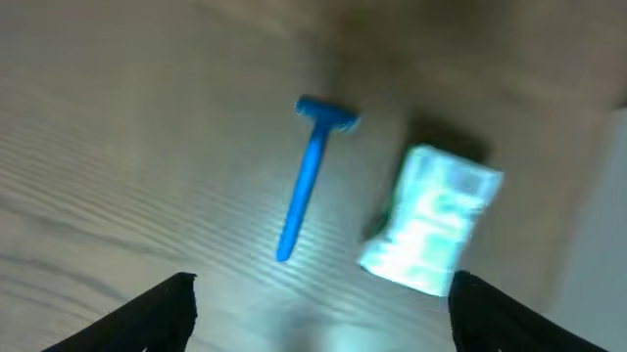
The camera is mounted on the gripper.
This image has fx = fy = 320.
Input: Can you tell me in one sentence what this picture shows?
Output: A blue T-shaped razor and a white and pale green rectangular item lie on a wood-look surface, with dark gripper fingers at the bottom edge.
Input: How far is the razor at (x=313, y=176) beyond where the jaws currently end, along the gripper axis? [inches] Just the number.
Output: 5.1
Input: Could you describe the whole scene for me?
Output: The camera looks down at a brownish, wood-look surface with a blue T-shaped item and a white and pale green rectangular item resting on it. Two dark gripper fingers reach in from the bottom, and the picture is somewhat blurry.
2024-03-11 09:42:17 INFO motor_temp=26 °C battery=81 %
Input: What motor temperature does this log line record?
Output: The log line records a motor temperature of 26 °C.
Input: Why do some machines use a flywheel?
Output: A flywheel stores rotational energy, which helps keep a machine's speed steady.
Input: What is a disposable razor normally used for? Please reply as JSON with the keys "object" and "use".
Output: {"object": "disposable razor", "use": "shaving hair from the face or body"}
